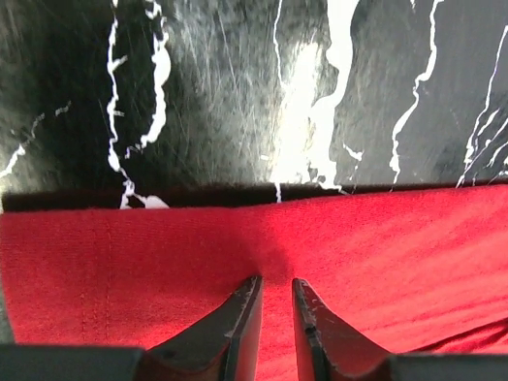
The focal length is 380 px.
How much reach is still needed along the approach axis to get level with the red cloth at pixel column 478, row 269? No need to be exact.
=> 5 cm
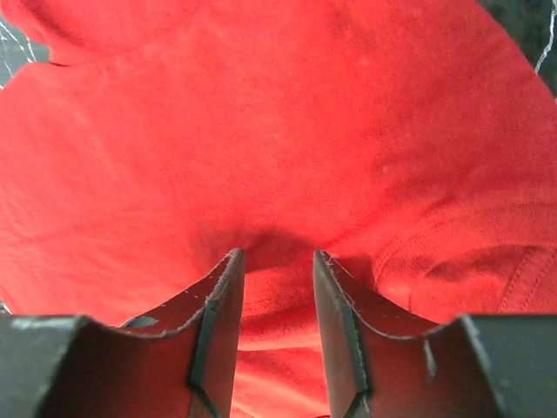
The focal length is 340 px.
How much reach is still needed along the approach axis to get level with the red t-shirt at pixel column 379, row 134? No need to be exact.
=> 5 cm
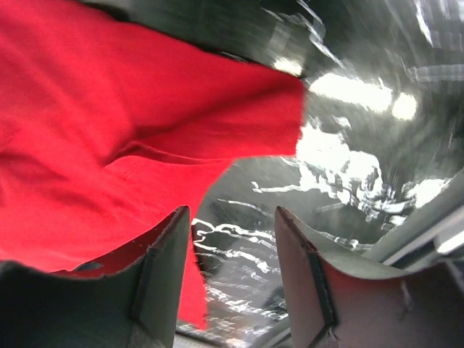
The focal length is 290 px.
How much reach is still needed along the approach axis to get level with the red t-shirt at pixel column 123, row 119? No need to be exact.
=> 9 cm
